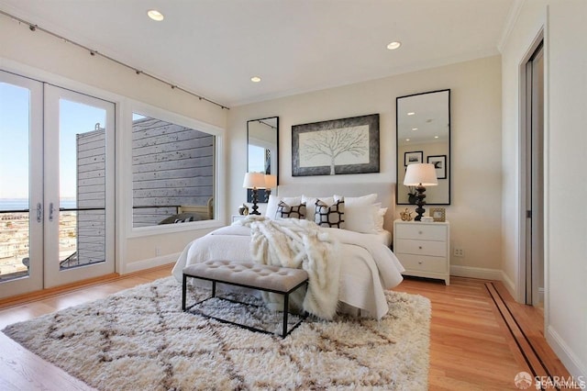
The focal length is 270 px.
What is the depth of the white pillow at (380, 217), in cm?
353.3
